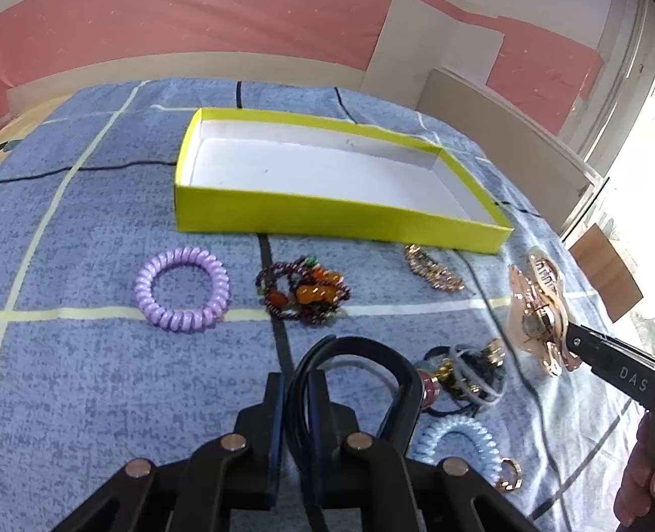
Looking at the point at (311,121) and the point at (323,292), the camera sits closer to the point at (323,292).
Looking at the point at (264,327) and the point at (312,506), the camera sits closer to the point at (312,506).
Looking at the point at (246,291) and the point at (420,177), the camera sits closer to the point at (246,291).
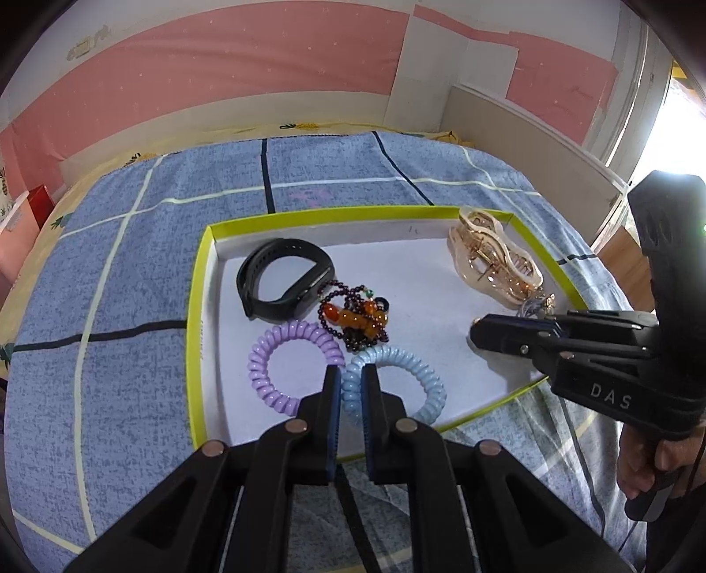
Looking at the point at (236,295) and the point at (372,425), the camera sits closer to the point at (372,425).
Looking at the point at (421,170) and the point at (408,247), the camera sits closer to the point at (408,247).
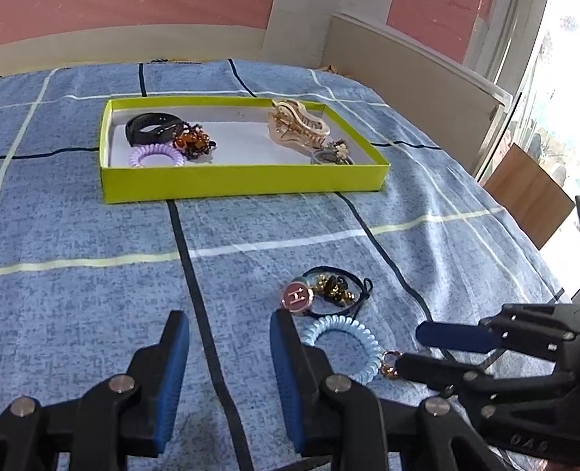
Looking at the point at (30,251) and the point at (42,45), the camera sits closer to the point at (30,251).
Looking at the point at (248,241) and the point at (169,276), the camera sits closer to the point at (169,276).
